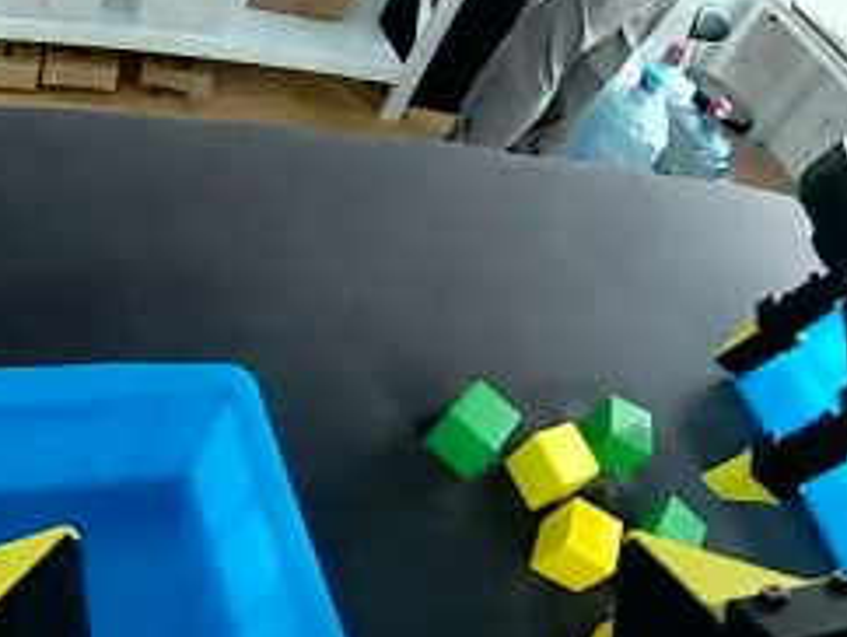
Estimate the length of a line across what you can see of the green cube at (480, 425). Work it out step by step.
Actual span ≈ 4.3 cm
Opposite edges: (444, 462), (506, 400)
Apparent span = sqrt((506 - 444)^2 + (462 - 400)^2) = 88 px
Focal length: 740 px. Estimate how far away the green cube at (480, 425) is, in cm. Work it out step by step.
Distance from the camera = focal length * actual span / apparent span = 740 * 4.3 / 88 = 36.2 cm
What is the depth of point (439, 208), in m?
0.486
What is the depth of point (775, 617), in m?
0.066
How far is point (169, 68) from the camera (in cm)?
157.9
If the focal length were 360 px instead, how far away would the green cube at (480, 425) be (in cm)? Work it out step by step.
Distance from the camera = focal length * actual span / apparent span = 360 * 4.3 / 88 = 17.6 cm
